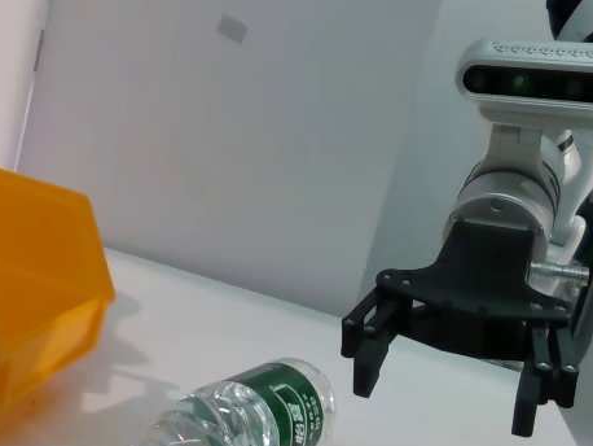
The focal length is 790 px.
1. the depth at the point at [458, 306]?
Approx. 39.4cm.
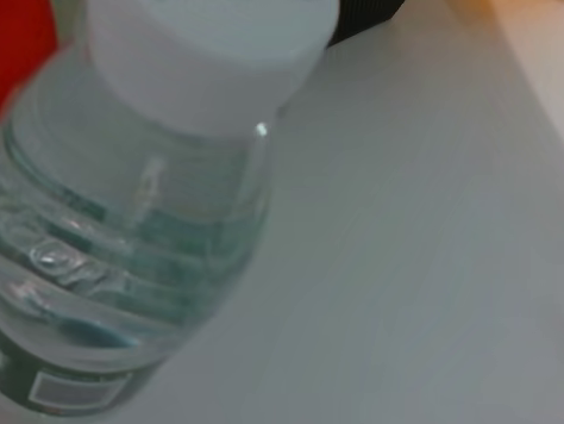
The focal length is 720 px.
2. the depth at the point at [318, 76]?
Approx. 33.8cm.
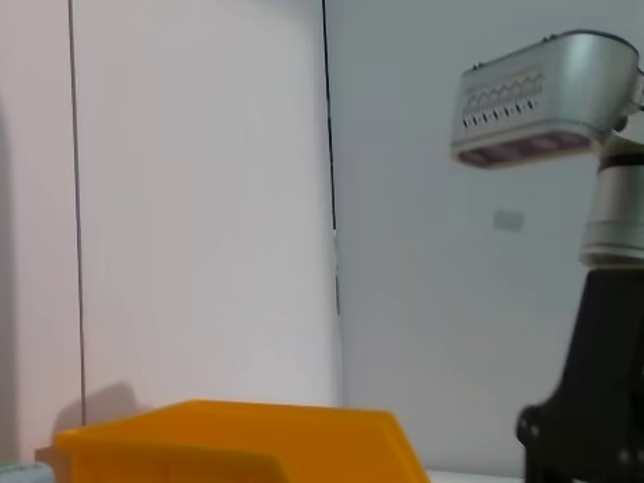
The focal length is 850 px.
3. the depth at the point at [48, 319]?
Approx. 58.8cm.
